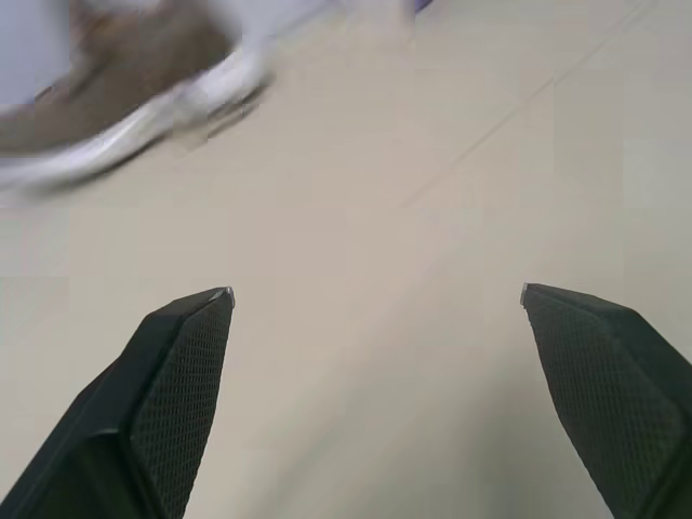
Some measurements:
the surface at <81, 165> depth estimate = 37.4 cm
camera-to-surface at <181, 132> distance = 40.4 cm
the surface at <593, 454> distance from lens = 7.4 cm
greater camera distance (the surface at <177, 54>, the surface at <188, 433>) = The surface at <177, 54>
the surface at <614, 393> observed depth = 6.7 cm
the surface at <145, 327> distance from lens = 7.3 cm
